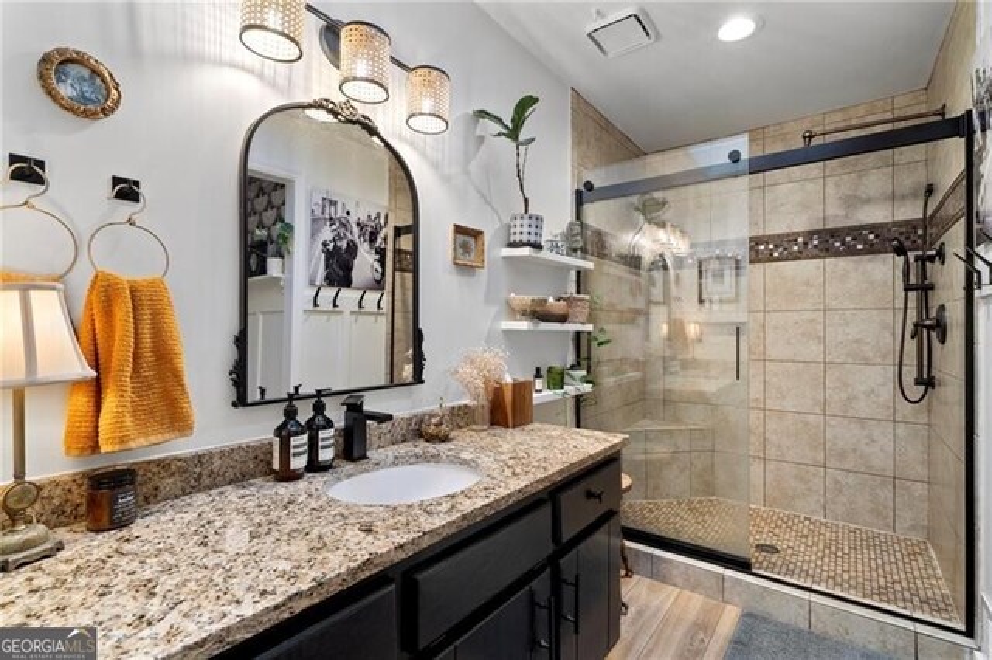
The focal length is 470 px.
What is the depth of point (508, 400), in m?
1.892
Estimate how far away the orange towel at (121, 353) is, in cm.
96.8
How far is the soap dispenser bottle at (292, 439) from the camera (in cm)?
121.0
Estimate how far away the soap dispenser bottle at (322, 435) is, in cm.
129.7
